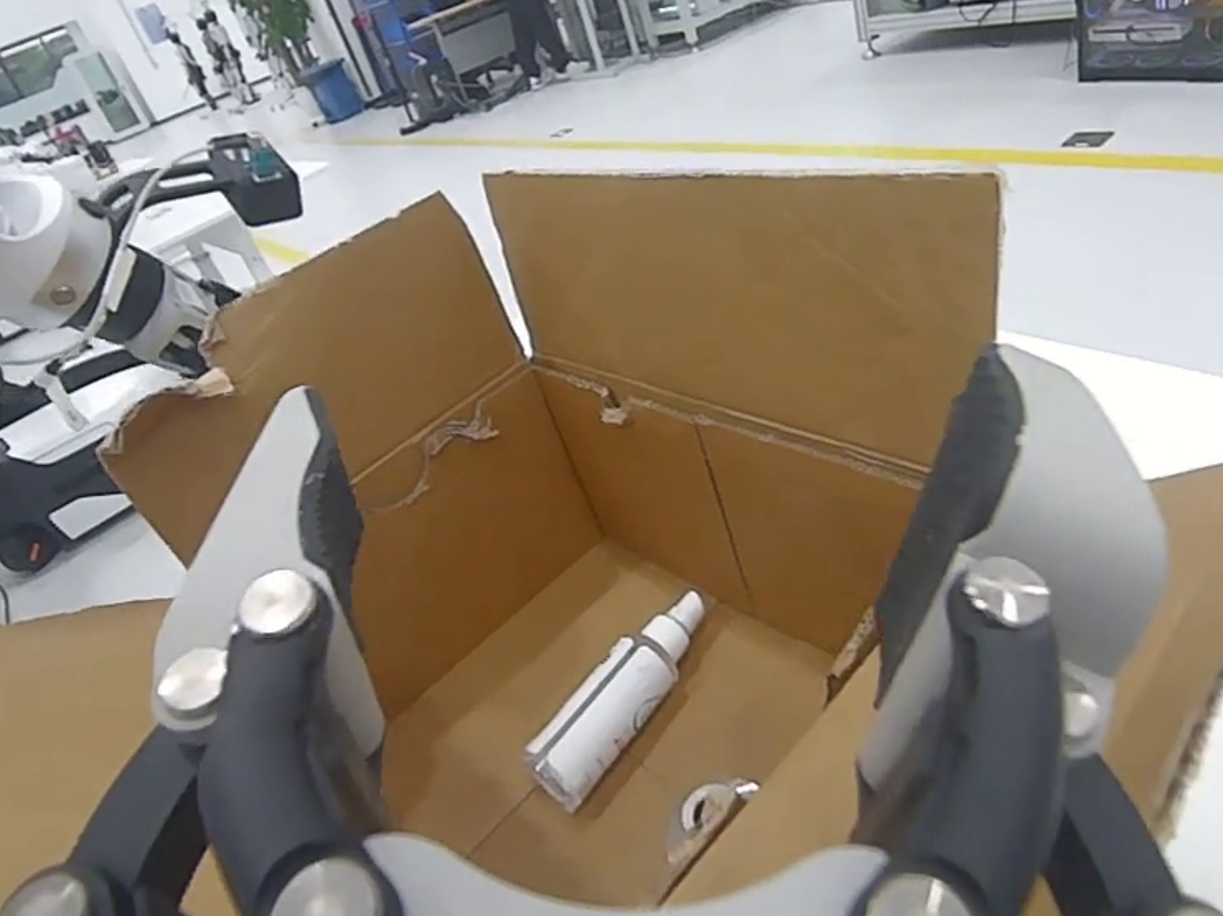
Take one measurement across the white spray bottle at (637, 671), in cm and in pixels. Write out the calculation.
Actual span ≈ 13.8 cm
Edge pixels: (544, 787), (699, 595)
Span in pixels = √((699 - 544)² + (787 - 595)²) = 247 px
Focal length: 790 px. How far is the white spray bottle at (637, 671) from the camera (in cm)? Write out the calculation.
Distance = focal length × actual span / span in pixels = 790 × 13.8 / 247 = 44.1 cm
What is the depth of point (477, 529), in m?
0.527
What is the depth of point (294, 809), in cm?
6.8
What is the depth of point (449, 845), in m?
0.416
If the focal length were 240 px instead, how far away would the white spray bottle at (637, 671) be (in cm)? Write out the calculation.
Distance = focal length × actual span / span in pixels = 240 × 13.8 / 247 = 13.4 cm
